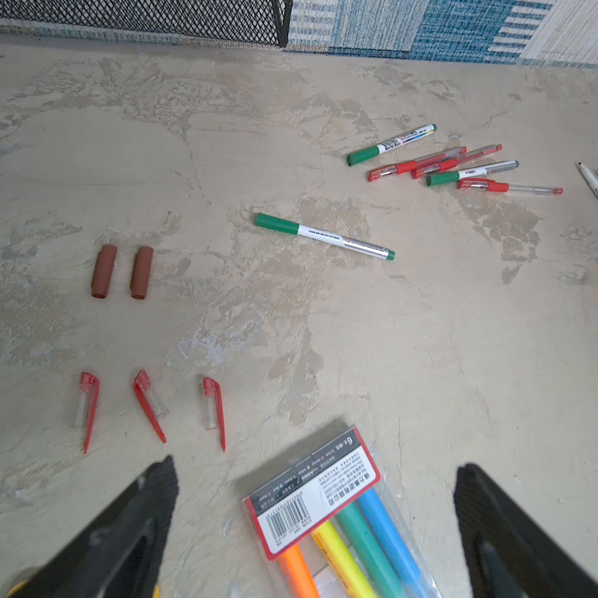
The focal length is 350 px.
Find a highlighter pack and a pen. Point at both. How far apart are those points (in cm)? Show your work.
Highlighter pack: at (339, 550), depth ≈ 23.3 cm
Pen: at (270, 222), depth ≈ 33.5 cm
Difference in the image plane ≈ 23.0 cm
Depth difference = 33.5 - 23.3 = 10.2 cm
Distance = sqrt(difference in the image plane^2 + depth difference^2) = sqrt(23.0^2 + 10.2^2) = 25.2 cm
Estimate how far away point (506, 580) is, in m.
0.082
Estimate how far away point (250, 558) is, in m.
0.234
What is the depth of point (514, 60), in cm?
58.9
